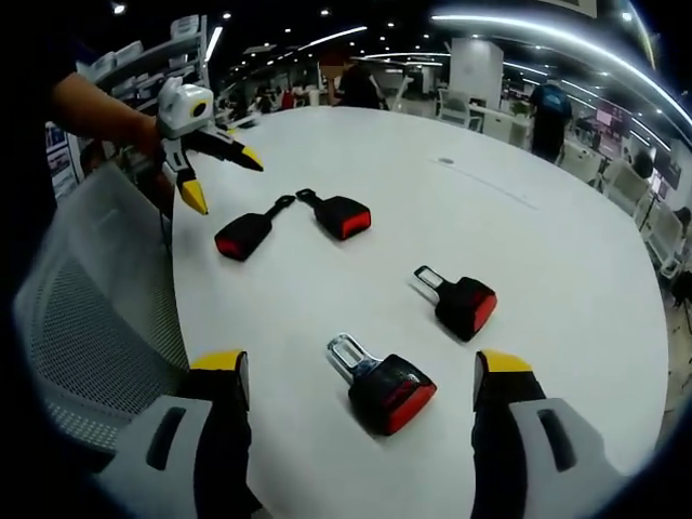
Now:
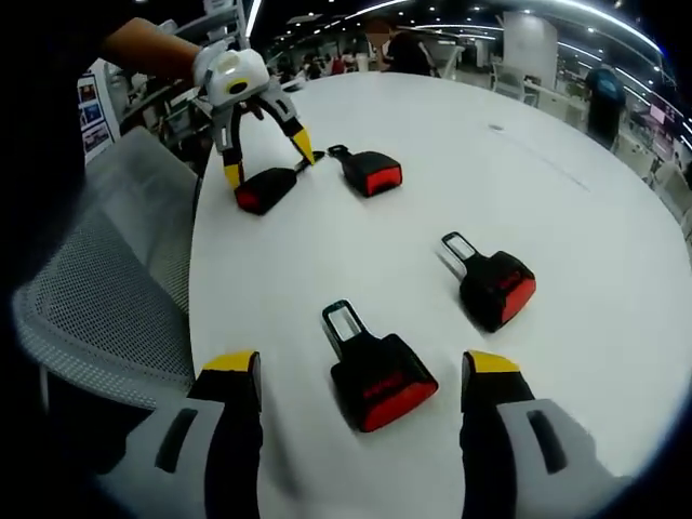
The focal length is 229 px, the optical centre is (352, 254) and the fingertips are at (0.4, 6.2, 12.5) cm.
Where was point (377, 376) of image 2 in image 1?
[391, 386]
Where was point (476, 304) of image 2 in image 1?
[451, 320]
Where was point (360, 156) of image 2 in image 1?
[330, 201]
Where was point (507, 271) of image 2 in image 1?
[473, 292]
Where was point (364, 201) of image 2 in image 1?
[340, 244]
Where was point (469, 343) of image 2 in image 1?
[451, 352]
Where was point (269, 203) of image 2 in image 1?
[249, 249]
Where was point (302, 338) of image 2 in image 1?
[311, 371]
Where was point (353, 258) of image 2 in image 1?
[340, 297]
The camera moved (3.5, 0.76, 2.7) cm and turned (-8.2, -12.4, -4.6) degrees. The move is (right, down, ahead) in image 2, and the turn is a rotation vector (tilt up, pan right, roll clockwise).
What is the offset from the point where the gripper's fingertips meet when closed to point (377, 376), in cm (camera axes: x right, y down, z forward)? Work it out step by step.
In image 1: (391, 386)
Lens distortion: significant, but it mostly cancels in the depth
Corrected for the turn = (391, 386) rotated by (8.2, 12.4, 4.6) degrees = (430, 356)
Parallax in x = 430 - 377 = 53 px
Pixels from centre = 430 - 352 = 78 px
Depth = (focal length * move right - pixels from centre * move ahead) / parallax = (229 * 3.5 - 78 * 2.7) / 53 = (801.5 - 210.6) / 53 = 590.9 / 53 = 11.1 cm
Right of the camera ~ 1.4 cm
Down from the camera ~ 6.6 cm
From the fingertips = (right, down, depth) - fingertips = (1.4, 6.6, 11.1) - (0.4, 6.2, 12.5) = (1.0, 0.4, -1.4) cm
If I closed now, would that point be between the fingertips? yes
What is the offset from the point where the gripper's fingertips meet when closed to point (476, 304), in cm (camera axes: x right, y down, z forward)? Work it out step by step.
In image 1: (451, 320)
Lens distortion: too large to triangulate
Estimated depth ~ 14.2 cm
Right of the camera ~ 8.7 cm
Down from the camera ~ 3.5 cm
From the fingertips = (right, down, depth) - fingertips = (8.7, 3.5, 14.2) - (0.4, 6.2, 12.5) = (8.3, -2.7, 1.7) cm
If I closed now, would that point be between the fingertips? no
